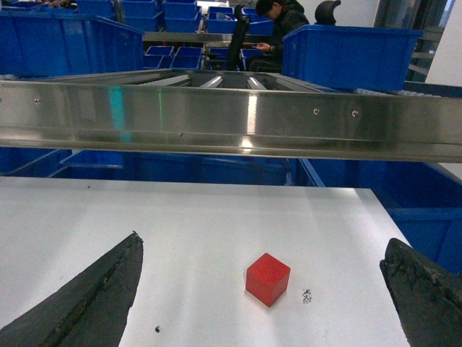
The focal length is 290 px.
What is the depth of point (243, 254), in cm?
38.9
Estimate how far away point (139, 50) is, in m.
1.165
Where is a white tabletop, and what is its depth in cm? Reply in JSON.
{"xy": [181, 231], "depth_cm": 42.5}
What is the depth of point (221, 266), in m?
0.370
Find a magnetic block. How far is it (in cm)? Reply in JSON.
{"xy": [267, 279], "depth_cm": 30.8}
